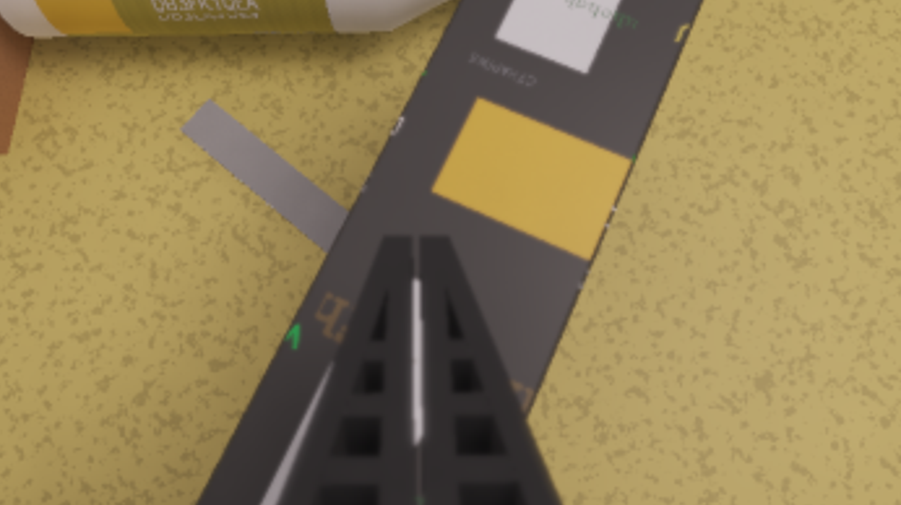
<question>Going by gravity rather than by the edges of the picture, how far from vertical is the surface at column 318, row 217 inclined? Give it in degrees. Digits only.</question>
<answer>90</answer>
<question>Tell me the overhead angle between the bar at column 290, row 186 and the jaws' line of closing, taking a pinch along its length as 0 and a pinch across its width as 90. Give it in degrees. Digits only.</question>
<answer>41</answer>
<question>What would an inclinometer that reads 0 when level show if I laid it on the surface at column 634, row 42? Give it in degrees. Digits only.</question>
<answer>0</answer>
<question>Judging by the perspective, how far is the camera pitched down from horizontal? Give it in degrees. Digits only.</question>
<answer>76</answer>
